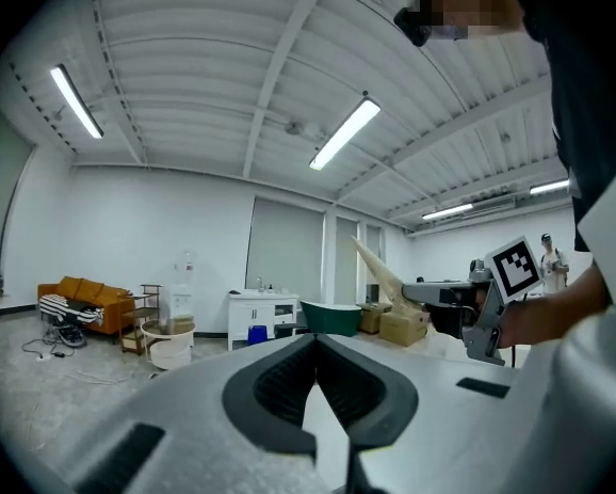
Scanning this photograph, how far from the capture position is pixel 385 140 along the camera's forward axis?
193.2 cm

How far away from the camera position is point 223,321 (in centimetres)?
238.2

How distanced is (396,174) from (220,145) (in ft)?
9.45

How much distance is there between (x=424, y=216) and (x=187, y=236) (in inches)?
201.63

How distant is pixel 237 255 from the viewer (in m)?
2.71

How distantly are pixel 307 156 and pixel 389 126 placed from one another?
1.31m

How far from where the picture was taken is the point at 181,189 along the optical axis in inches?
94.65

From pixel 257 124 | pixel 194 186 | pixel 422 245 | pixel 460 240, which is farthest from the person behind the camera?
pixel 422 245

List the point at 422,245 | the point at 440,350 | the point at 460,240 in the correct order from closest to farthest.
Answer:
the point at 440,350
the point at 460,240
the point at 422,245

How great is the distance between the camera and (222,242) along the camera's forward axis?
2629mm

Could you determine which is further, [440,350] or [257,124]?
[440,350]

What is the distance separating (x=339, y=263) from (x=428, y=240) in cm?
315.1

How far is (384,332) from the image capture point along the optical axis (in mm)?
2637

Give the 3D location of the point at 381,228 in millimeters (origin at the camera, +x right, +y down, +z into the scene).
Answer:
(2141, -550, 4477)

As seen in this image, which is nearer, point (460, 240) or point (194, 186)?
point (194, 186)

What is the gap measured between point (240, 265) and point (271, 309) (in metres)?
1.00

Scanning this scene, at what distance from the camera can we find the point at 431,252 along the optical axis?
13.849 ft

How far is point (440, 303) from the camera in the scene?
179 millimetres

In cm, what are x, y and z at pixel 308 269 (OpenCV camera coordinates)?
(1.0, 47.3, 337.4)

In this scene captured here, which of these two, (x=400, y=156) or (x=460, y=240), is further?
(x=460, y=240)

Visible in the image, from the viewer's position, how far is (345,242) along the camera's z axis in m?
3.90

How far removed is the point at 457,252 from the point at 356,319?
3.56m

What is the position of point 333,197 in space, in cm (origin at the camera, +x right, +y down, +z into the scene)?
(55.7, -110.9, 352.9)
